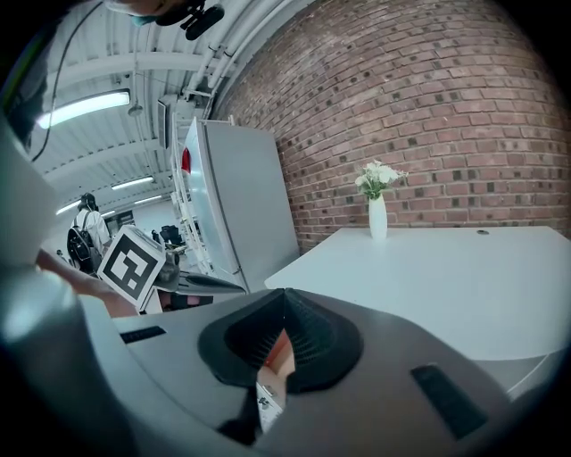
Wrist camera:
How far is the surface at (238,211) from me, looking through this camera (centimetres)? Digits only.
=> 70.2
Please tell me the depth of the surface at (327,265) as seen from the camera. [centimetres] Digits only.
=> 45.1
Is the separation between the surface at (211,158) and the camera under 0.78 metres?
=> yes
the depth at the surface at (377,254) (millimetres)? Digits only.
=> 424
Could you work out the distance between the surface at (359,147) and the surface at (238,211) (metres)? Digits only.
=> 0.729
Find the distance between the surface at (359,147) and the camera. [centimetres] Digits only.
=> 60.6
